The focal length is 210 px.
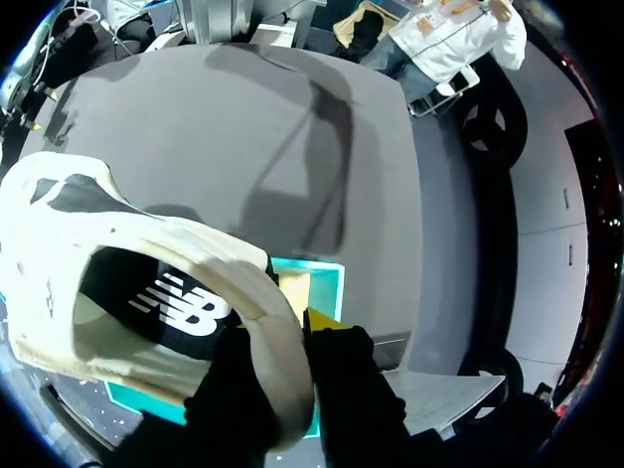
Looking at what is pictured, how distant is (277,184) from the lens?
402 mm

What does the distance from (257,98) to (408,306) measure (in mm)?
614

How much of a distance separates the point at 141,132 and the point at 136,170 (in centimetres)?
10.4

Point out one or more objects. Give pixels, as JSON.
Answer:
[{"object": "white shoe", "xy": [141, 283]}]

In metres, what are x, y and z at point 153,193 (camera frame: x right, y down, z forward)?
(-0.321, -0.082, 0.333)

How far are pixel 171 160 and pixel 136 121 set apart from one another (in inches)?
7.44

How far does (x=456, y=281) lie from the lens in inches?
57.63

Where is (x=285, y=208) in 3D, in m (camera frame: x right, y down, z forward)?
(-0.051, -0.050, 0.401)

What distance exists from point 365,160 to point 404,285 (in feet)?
1.011

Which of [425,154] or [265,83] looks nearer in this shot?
[265,83]

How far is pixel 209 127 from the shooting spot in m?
0.376

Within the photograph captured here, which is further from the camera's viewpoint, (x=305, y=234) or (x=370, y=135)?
(x=370, y=135)

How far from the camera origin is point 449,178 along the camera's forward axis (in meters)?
1.578

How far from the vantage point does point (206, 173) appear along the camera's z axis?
1.205ft

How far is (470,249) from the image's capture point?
1.550m

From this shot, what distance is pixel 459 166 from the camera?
5.419 feet

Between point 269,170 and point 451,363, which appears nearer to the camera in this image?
point 269,170

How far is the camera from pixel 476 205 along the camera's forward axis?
5.402 feet
